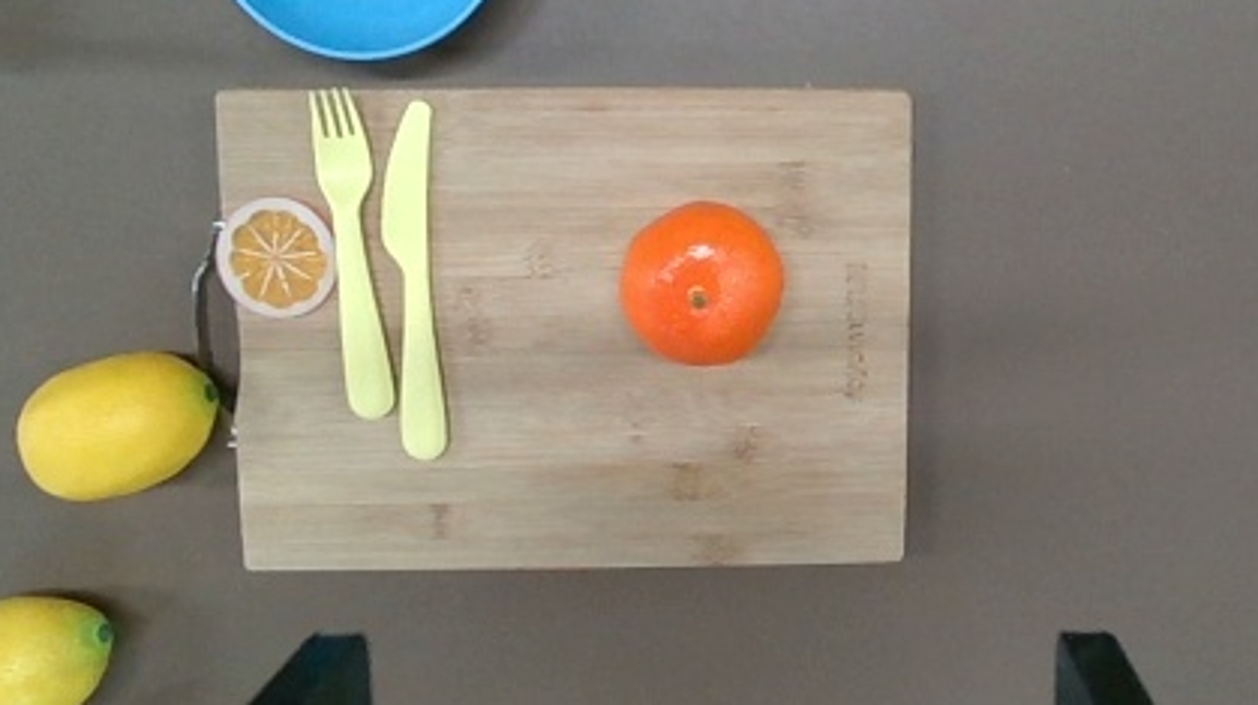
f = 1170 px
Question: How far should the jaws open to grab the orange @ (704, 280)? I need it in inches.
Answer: I'd estimate 2.8 in.

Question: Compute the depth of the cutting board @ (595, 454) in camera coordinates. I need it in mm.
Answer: I'd estimate 576 mm.

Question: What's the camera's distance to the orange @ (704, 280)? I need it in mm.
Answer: I'd estimate 511 mm.

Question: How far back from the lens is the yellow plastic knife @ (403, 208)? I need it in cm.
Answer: That's 55.2 cm.

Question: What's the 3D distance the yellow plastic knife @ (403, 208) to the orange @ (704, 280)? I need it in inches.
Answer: Approximately 6.1 in.

